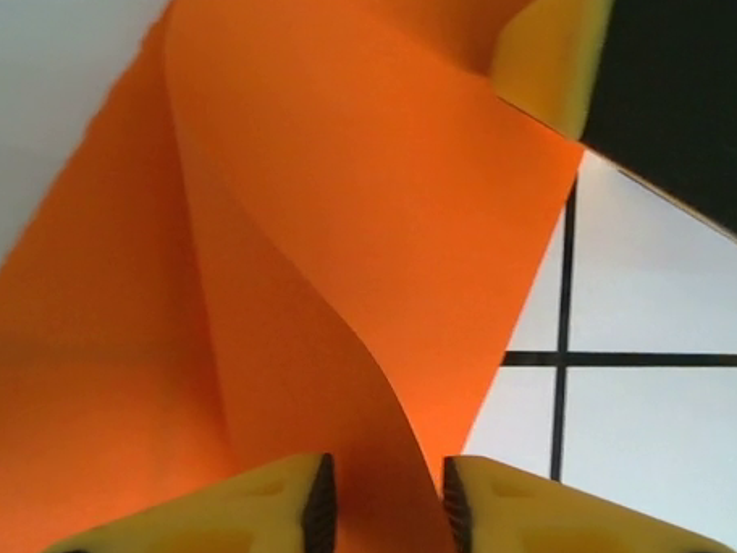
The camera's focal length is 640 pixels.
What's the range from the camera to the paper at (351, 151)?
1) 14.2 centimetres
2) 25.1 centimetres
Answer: 1
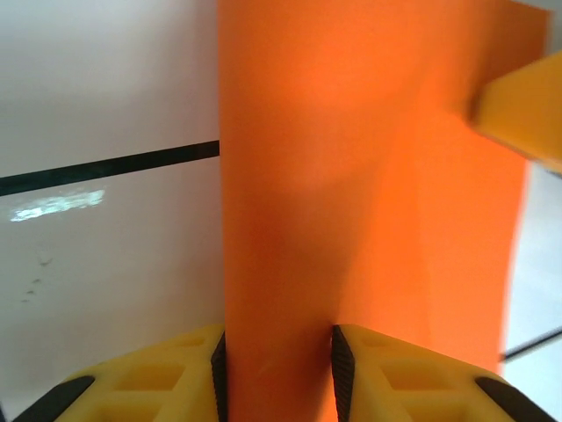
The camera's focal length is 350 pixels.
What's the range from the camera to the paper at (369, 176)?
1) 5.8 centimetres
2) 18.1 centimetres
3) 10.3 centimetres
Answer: 3
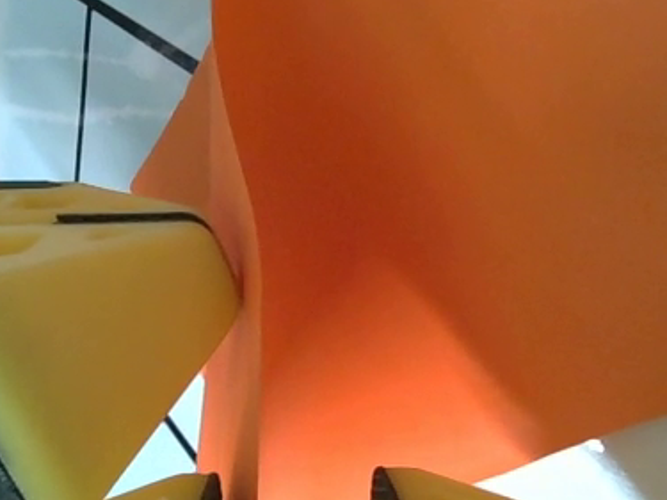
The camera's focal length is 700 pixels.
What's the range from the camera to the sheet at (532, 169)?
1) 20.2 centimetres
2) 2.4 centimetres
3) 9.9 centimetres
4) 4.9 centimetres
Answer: 3
